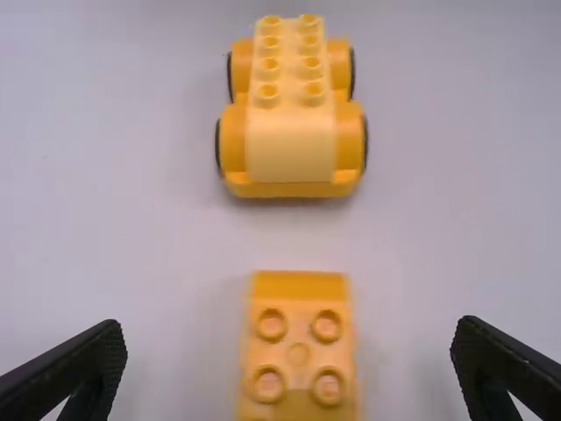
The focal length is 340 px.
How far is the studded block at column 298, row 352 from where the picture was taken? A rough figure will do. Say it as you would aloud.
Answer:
Four inches
